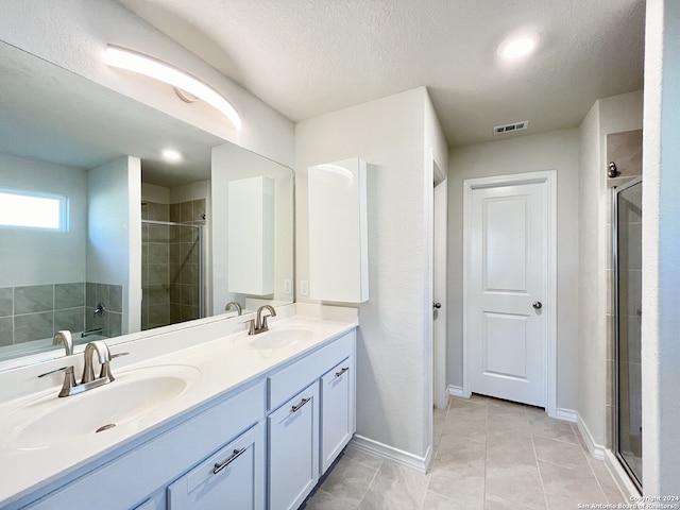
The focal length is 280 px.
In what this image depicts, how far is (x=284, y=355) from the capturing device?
4.13 ft

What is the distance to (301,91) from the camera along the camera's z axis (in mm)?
1736

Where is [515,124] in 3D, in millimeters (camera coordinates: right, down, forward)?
(1356, -1004, 2129)

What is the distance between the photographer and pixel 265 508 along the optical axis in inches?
44.4

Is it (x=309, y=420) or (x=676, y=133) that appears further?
(x=309, y=420)

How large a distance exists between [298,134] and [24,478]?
2.11 meters

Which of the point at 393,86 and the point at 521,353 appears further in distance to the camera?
the point at 521,353

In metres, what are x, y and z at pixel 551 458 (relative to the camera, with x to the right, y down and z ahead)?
(1.36, 1.31, 1.77)

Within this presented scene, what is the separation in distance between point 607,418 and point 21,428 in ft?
9.05

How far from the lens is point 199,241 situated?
151 cm

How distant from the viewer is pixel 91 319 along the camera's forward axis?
1112 millimetres

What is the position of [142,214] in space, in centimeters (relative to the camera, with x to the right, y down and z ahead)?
(-91, -19, 128)

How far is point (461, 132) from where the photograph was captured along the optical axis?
7.48 ft

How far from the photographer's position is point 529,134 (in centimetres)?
230

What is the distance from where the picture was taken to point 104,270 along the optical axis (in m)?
1.16

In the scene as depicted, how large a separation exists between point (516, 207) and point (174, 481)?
9.20 feet

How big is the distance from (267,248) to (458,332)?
1913 mm

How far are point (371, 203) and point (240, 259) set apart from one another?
0.92 meters

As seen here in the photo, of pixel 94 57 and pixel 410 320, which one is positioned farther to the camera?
pixel 410 320

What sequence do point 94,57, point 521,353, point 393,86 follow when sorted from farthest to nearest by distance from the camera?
point 521,353 → point 393,86 → point 94,57

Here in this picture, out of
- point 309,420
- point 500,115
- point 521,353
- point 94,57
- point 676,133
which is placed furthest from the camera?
point 521,353

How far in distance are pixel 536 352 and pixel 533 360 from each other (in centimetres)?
8

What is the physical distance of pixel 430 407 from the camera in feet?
5.86
